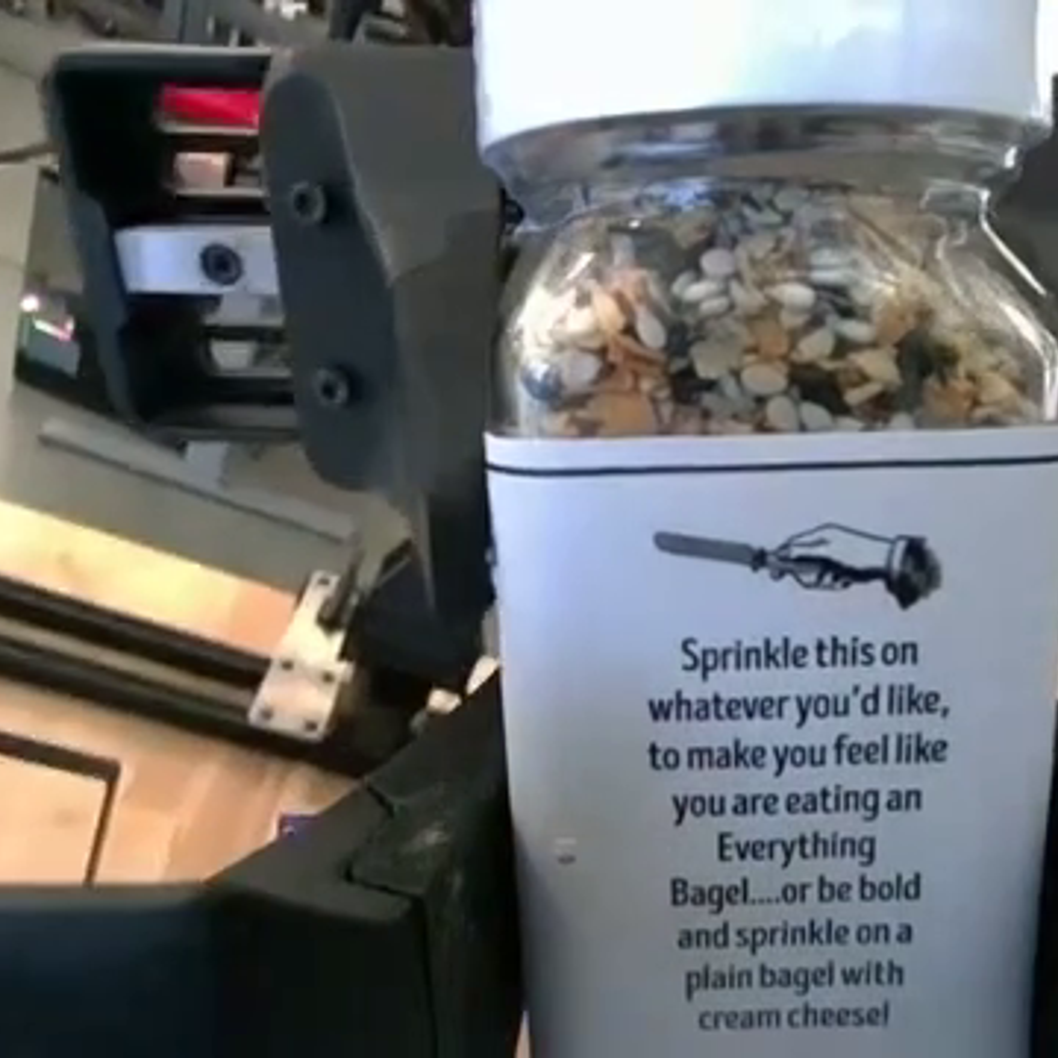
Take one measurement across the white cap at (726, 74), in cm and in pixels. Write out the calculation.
Real size: about 4.0 cm
Edges: (477, 74), (1038, 74)
Size in the image = 1038 - 477 = 561 px
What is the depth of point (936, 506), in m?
0.066
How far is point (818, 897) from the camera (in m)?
0.071
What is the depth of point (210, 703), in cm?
63.7
